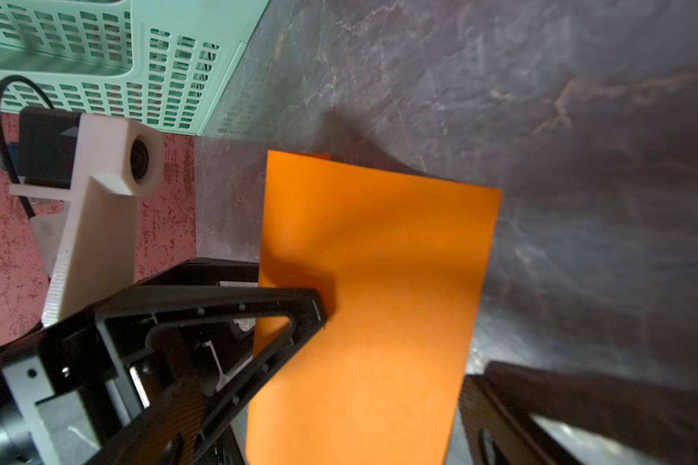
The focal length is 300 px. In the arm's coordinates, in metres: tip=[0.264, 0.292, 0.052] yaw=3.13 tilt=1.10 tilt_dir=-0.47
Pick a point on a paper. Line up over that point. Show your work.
Paper: pixel (382, 238)
Going straight down, the gripper lands at: (405, 368)
Error right in the image ≈ -0.010 m
Error up in the image ≈ 0.045 m
Image right, in the arm's axes = (cos(yaw), sin(yaw)) = (cos(3.13), sin(3.13)) = (-1.000, 0.012)
Image up, in the arm's axes = (-sin(yaw), cos(yaw)) = (-0.012, -1.000)
Move = error right * image right + error up * image up = -0.010 * (-1.000, 0.012) + 0.045 * (-0.012, -1.000) = (0.009, -0.045) m
Goal = tip + move = (0.264, 0.292) + (0.009, -0.045) = (0.273, 0.247) m
Distance to move = sqrt(0.009^2 + (-0.045)^2) = 0.046 m
Lined up already (within 0.02 m)? 0.046 >= 0.02, so no
